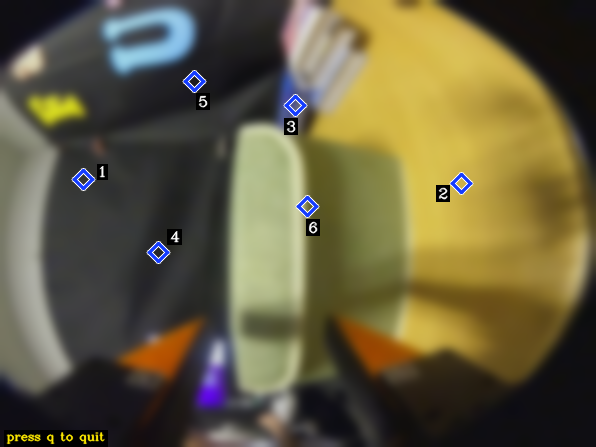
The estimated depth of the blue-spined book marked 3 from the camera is 408 mm.
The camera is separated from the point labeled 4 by 895 mm.
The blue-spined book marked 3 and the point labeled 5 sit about 601 mm from each other.
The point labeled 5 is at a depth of 658 mm.
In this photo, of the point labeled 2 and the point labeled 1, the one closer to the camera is the point labeled 2.
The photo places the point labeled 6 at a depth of 185 mm.
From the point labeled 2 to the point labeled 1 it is 1556 mm.
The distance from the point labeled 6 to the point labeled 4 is 976 mm.
